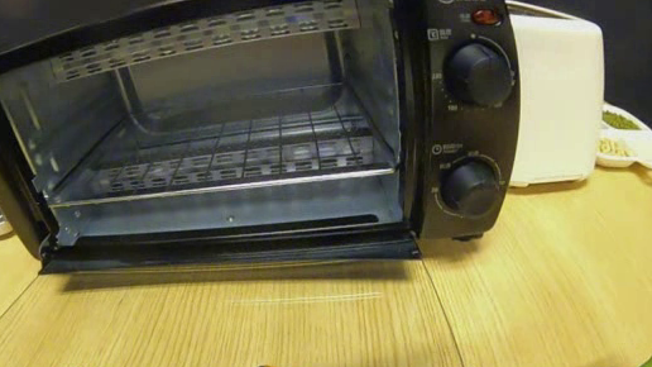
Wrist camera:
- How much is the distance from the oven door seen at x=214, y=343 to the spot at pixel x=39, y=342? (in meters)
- approx 0.121 meters
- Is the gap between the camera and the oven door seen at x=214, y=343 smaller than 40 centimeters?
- yes
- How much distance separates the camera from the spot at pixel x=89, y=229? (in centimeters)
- 26.0 centimeters or so.
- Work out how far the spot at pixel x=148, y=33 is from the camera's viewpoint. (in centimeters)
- Estimated at 17.5 centimeters.
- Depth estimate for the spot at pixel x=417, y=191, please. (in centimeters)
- That's 23.9 centimeters.
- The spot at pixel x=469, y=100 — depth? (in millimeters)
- It's roughly 200 millimeters from the lens.
